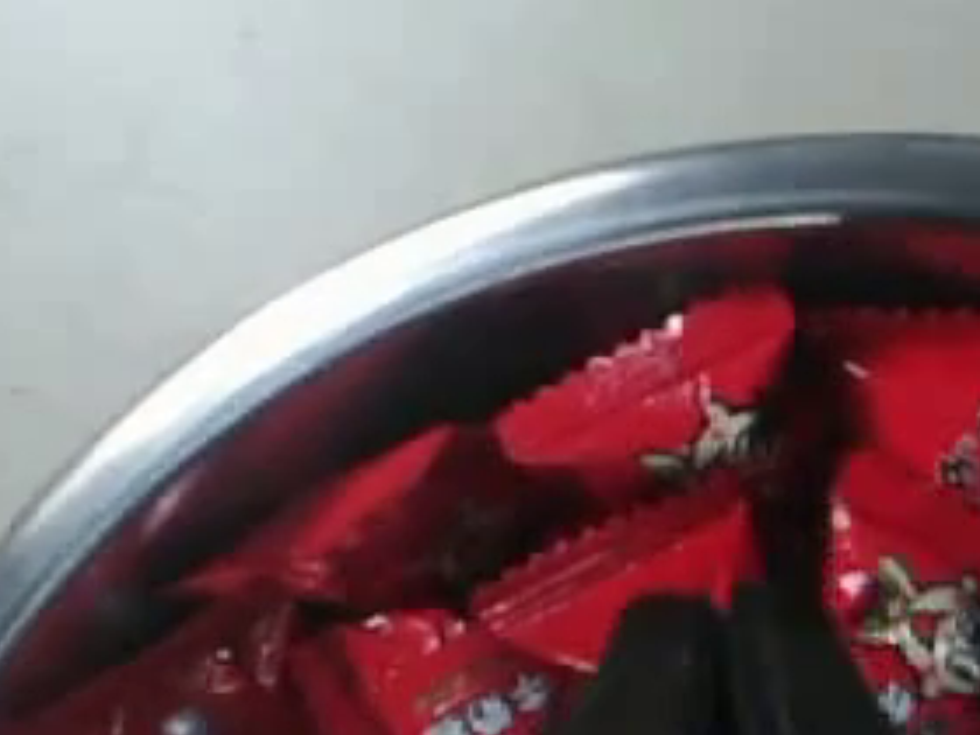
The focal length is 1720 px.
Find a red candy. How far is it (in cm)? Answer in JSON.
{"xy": [663, 407], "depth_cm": 16.5}
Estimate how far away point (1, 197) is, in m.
0.222
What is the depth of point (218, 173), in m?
0.214
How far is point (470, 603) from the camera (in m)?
0.183
